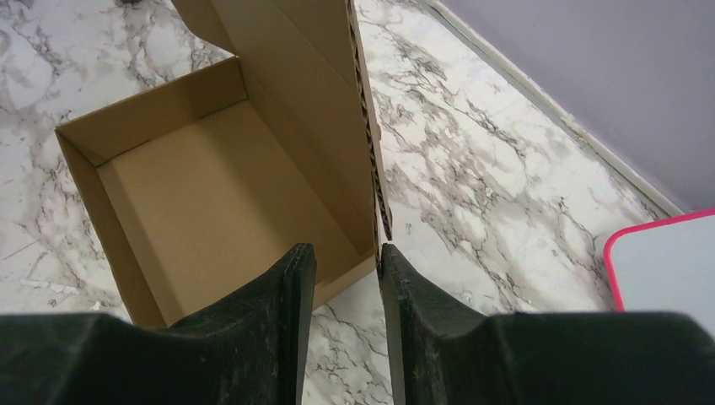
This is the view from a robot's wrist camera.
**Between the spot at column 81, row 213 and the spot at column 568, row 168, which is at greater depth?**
the spot at column 568, row 168

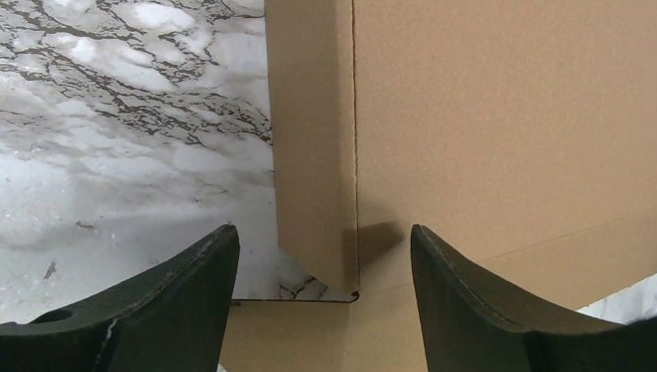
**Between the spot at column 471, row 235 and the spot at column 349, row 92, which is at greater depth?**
the spot at column 471, row 235

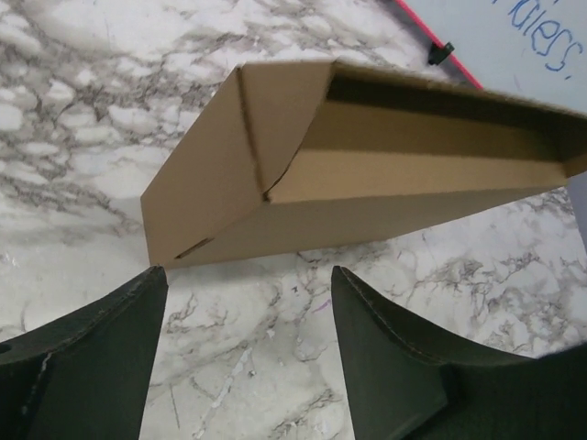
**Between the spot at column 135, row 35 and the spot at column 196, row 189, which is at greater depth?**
the spot at column 135, row 35

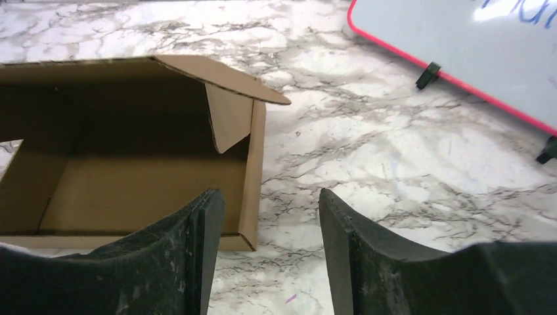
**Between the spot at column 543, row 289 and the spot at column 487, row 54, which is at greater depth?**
the spot at column 487, row 54

